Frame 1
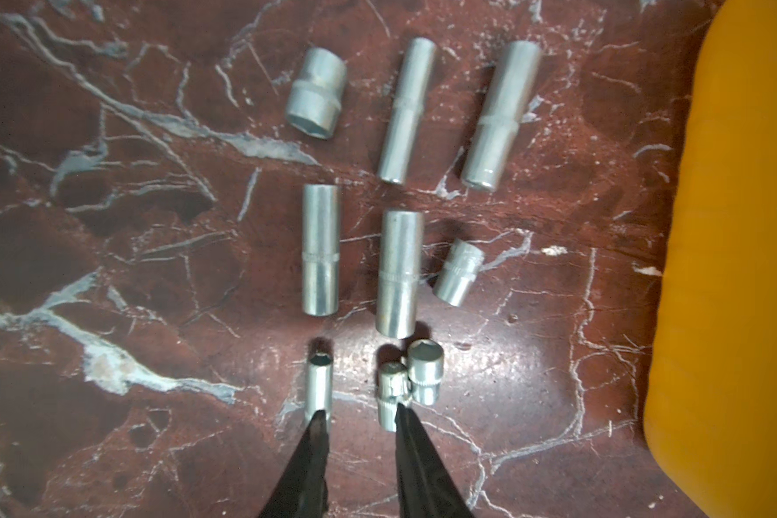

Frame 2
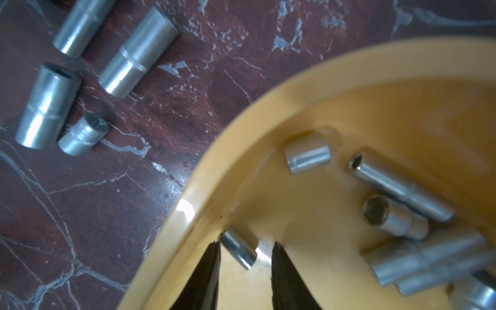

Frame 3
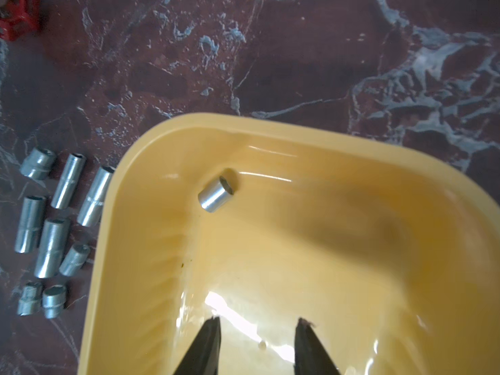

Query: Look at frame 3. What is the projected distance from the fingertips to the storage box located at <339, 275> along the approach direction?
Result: The storage box located at <339, 275> is 45 mm ahead.
